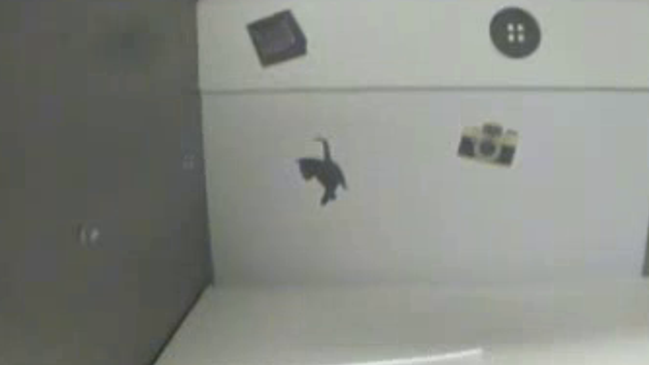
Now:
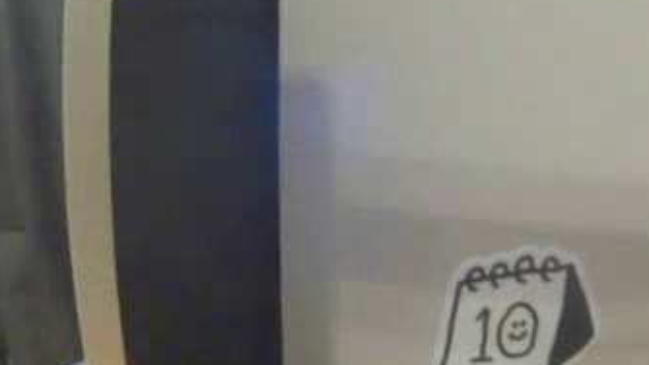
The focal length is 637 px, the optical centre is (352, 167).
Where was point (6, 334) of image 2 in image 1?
out of view
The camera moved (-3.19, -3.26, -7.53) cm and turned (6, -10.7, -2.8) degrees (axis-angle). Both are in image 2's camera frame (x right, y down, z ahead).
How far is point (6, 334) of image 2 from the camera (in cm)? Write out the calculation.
Match in image 1: out of view, so can't triangulate
Depth by eye ≈ 70.9 cm
